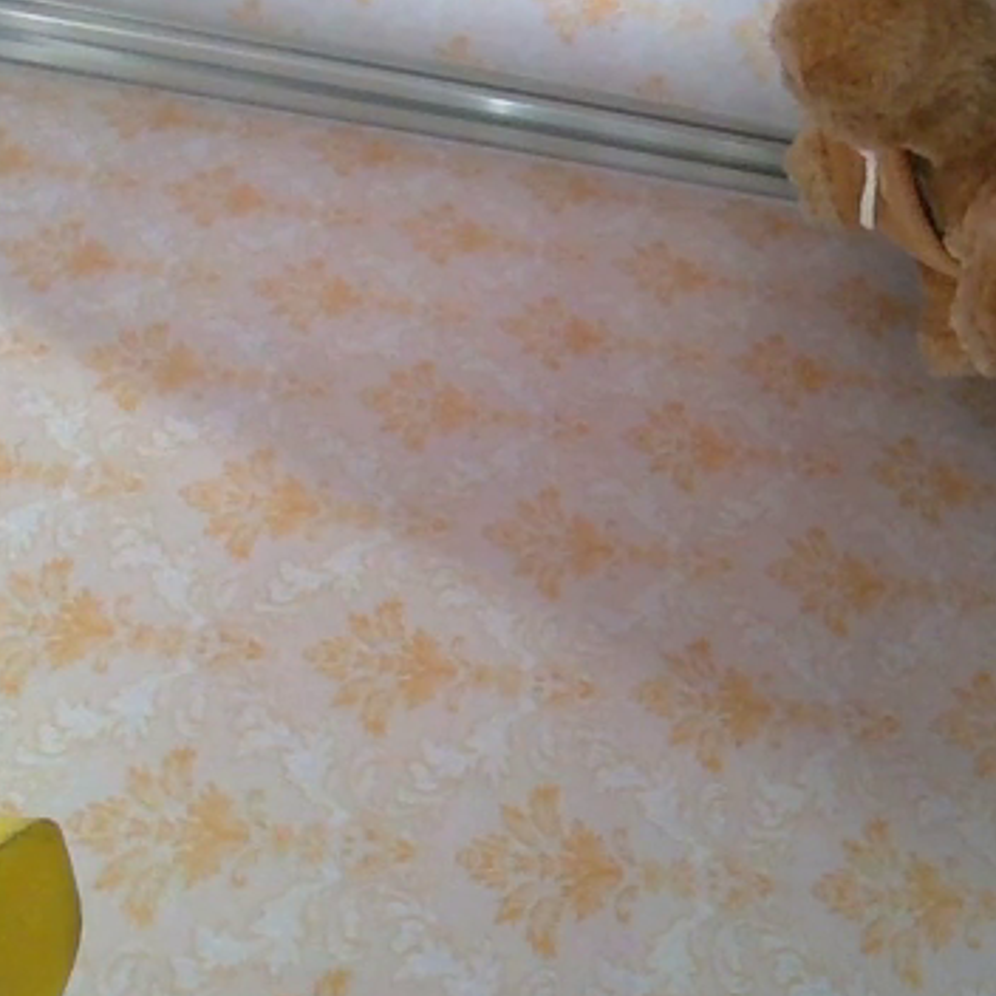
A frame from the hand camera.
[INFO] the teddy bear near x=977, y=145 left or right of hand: right
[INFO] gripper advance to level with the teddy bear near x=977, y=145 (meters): 0.364
